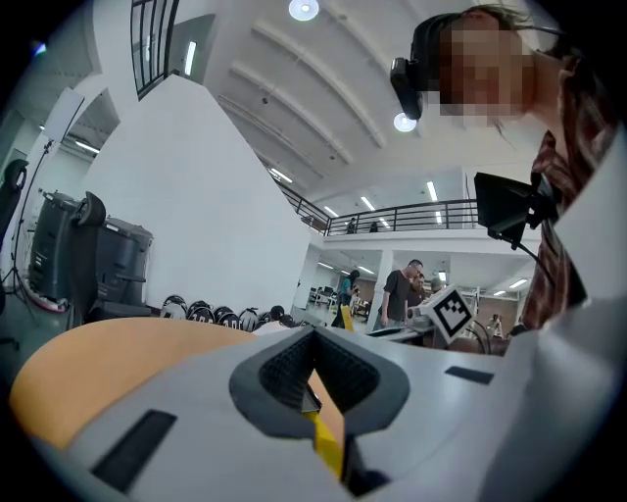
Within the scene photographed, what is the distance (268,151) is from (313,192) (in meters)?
3.003

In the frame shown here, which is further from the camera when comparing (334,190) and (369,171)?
(334,190)

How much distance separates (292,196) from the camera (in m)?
5.488

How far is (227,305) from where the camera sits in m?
2.041

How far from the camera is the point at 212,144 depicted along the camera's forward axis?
173.6 centimetres

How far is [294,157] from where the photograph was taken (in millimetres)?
5948

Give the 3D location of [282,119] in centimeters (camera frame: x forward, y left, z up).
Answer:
(424.3, 107.5, 491.8)

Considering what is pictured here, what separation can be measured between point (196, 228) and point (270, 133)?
5.274 m

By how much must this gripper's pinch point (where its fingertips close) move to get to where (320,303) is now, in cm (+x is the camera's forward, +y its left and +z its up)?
(802.8, -48.9, -279.2)

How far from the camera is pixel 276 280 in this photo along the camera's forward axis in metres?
2.677

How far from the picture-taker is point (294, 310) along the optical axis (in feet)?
21.213

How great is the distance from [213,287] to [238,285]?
1.295ft

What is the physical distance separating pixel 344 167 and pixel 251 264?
19.913 feet

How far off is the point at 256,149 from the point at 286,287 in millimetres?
6580

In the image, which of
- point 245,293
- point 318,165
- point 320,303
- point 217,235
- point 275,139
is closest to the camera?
point 217,235

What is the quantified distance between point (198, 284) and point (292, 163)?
6634 millimetres

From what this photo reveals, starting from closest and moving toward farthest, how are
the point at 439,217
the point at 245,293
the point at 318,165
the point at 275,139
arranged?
the point at 245,293, the point at 439,217, the point at 275,139, the point at 318,165

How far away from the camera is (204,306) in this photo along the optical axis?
172.3 centimetres

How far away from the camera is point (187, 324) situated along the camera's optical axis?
0.578 metres

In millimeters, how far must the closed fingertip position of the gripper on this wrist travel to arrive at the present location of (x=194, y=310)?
2221

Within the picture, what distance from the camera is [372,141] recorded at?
4.444m

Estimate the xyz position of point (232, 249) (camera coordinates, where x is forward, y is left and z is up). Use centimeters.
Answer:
(211.0, 121.9, 6.1)

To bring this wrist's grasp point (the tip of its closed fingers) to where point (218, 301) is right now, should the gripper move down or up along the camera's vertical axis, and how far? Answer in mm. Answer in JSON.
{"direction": "down", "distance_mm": 670}

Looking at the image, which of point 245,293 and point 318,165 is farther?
point 318,165

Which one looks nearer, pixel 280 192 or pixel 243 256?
pixel 243 256

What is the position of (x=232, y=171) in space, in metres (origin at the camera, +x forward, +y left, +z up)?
(2.009, 1.263, 1.315)

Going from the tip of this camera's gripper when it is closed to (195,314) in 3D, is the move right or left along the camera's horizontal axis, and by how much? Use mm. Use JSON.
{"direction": "left", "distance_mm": 1437}
